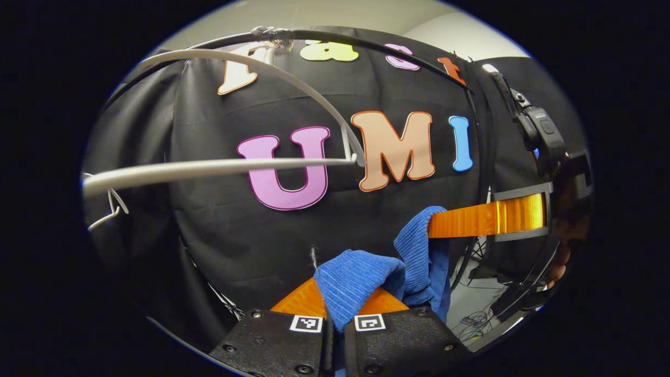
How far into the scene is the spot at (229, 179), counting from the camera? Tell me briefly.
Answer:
The camera depth at the spot at (229, 179) is 0.494 meters.
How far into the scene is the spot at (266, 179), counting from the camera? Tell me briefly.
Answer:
The camera depth at the spot at (266, 179) is 0.527 meters.
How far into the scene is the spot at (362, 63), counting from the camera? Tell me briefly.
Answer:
The camera depth at the spot at (362, 63) is 0.495 meters.
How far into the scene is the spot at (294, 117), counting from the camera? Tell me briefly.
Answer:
The camera depth at the spot at (294, 117) is 0.506 meters.
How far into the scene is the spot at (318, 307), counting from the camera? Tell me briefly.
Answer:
The camera depth at the spot at (318, 307) is 0.075 meters.
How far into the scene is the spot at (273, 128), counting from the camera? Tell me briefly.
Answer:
The camera depth at the spot at (273, 128) is 0.505 meters.
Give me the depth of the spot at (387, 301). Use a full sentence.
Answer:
Seen from the camera, the spot at (387, 301) lies at a depth of 0.080 meters.
